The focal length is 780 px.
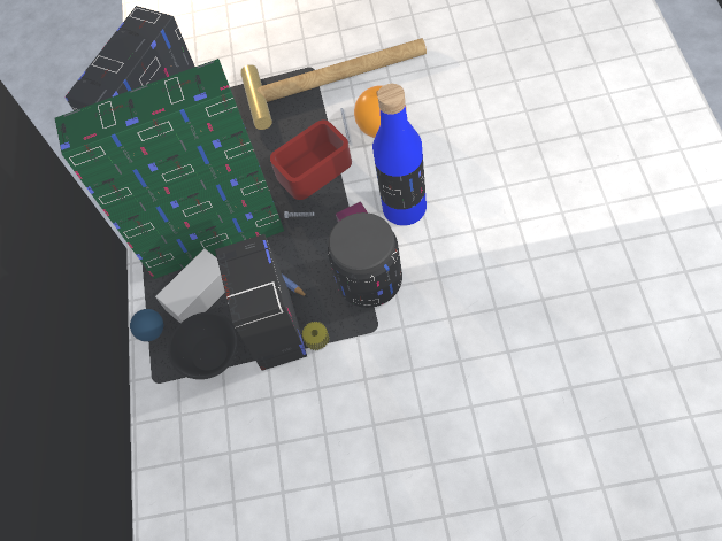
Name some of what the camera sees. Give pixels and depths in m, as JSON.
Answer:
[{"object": "jar", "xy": [365, 260], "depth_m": 0.919}, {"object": "bottle", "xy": [399, 160], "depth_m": 0.932}, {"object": "box", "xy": [260, 302], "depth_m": 0.858}, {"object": "ball", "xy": [146, 325], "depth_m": 0.984}]

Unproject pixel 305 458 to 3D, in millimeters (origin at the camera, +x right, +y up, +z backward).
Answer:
(-66, -222, -920)

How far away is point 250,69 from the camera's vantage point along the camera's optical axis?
1.19m

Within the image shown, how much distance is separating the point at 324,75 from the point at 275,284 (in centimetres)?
43.6

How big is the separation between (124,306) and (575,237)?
1.32 m

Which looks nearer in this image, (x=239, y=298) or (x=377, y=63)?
(x=239, y=298)

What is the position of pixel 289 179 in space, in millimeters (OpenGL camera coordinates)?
(-98, 124, -1060)

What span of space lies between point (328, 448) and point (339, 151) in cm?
40.4

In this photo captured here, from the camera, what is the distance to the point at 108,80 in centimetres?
94.6

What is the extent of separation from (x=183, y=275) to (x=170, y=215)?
0.09 metres

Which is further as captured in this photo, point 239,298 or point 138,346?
point 138,346

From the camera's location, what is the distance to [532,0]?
48.22 inches

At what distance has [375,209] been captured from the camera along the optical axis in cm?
107.5

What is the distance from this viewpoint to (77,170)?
840mm

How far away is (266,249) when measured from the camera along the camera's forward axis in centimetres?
88.9

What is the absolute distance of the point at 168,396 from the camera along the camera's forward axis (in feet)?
3.21

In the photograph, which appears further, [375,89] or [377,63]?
[377,63]

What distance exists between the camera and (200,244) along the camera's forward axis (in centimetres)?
103.1
